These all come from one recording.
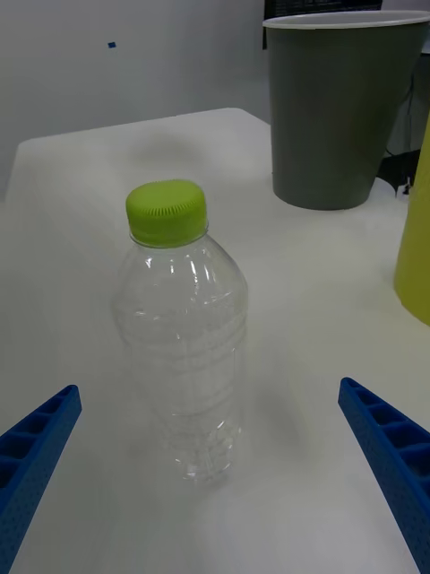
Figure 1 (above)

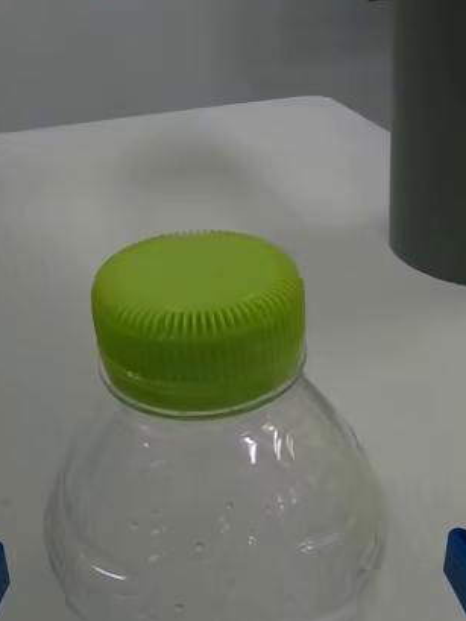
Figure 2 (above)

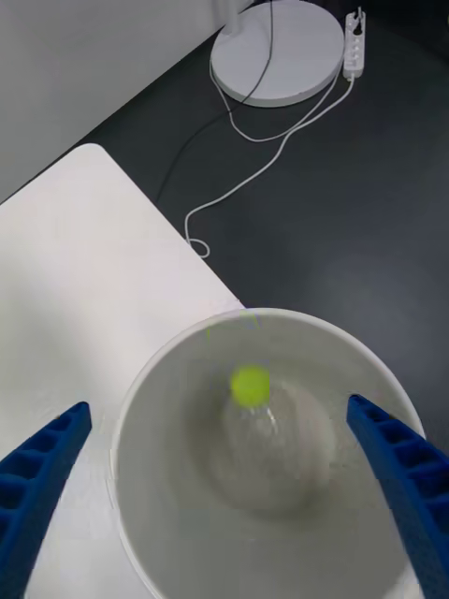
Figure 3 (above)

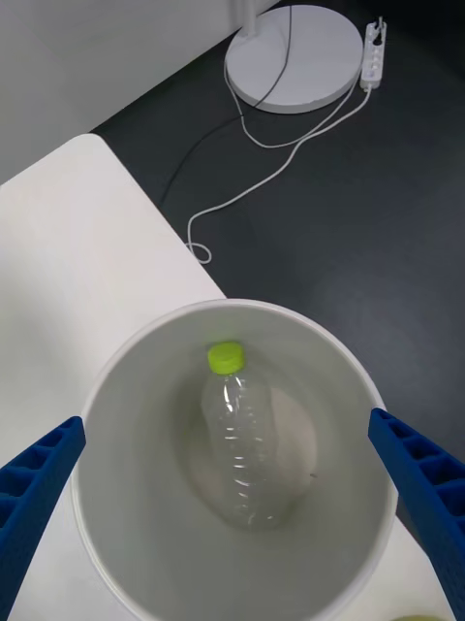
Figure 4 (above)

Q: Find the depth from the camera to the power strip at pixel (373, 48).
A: Roughly 1.544 meters
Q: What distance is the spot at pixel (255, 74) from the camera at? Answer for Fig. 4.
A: Roughly 1.585 meters
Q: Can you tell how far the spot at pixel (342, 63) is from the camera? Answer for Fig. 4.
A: Roughly 1.538 meters
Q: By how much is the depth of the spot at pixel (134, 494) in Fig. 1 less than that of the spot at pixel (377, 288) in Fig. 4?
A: 1.019 meters
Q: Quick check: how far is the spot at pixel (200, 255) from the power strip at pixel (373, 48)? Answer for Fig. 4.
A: Roughly 1.132 meters
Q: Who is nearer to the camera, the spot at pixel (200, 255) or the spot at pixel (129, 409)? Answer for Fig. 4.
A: The spot at pixel (129, 409)
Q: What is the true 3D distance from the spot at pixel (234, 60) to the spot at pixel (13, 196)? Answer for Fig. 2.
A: Roughly 1.283 meters
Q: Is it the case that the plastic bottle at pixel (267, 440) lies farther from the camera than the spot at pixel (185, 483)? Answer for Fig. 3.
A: Yes
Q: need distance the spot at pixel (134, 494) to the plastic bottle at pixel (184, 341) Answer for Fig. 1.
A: Roughly 0.159 meters
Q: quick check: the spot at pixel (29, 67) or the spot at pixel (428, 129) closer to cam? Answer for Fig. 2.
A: The spot at pixel (428, 129)
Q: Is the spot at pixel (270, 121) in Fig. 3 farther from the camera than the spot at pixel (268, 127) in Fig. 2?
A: Yes
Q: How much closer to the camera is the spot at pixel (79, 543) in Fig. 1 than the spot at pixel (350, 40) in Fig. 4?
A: 1.354 meters
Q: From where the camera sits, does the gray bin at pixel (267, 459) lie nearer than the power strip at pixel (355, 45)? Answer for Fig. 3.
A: Yes
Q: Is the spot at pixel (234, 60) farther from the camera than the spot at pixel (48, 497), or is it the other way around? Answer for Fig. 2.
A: The spot at pixel (234, 60)
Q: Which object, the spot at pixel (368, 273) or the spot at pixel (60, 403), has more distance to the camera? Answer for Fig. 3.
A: The spot at pixel (368, 273)
